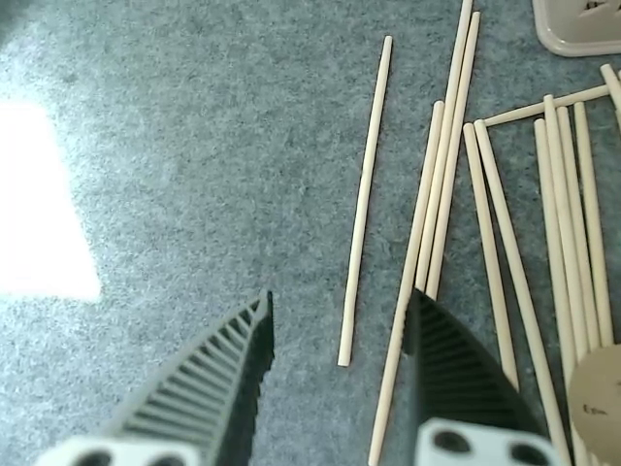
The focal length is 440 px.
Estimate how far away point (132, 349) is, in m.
0.243
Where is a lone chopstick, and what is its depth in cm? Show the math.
Location: (363, 193)
Endpoints: (342, 366), (386, 36)
Apparent size = sqrt((386 - 342)^2 + (366 - 36)^2) = 333 px
True size: about 19.4 cm
Distance = focal length * true size / apparent size = 440 * 19.4 / 333 = 25.6 cm
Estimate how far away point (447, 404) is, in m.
0.085
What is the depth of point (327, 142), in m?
0.257
